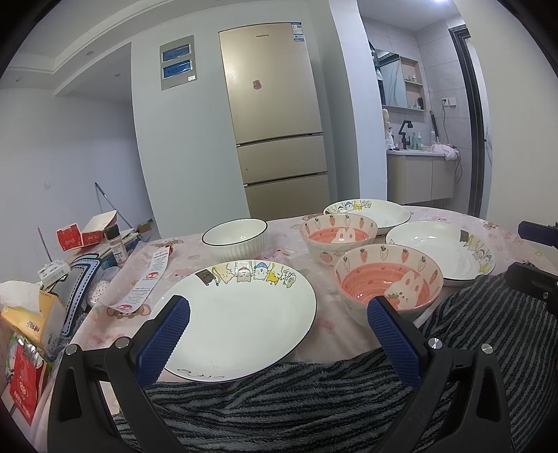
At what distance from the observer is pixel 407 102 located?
151.1 centimetres

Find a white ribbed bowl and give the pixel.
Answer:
(235, 240)

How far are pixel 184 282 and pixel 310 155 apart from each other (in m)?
1.13

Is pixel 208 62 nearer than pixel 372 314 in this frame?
No

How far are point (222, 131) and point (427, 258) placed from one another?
173.8cm

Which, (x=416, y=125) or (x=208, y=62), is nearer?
(x=208, y=62)

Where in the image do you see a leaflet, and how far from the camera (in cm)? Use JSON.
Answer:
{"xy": [146, 282], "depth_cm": 35.6}

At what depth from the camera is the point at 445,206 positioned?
1763 millimetres

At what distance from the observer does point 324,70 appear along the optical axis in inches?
54.15

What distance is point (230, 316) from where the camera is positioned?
0.26m

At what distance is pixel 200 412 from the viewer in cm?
11.6

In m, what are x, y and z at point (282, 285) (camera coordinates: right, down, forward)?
(0.005, 0.069, 0.285)

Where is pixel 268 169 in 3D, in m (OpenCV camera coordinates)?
(-0.062, -0.390, 1.231)

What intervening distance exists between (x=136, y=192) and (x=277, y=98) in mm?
3141

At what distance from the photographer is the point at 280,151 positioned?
1.19 meters

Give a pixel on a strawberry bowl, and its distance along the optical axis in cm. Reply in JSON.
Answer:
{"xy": [386, 282], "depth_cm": 25.0}

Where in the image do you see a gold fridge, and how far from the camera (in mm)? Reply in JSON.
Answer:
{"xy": [275, 118], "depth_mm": 1115}

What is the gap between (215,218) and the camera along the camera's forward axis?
1859 millimetres

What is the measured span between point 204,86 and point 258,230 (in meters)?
1.67

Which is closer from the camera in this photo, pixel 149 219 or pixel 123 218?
pixel 123 218

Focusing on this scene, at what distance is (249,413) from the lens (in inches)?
4.45
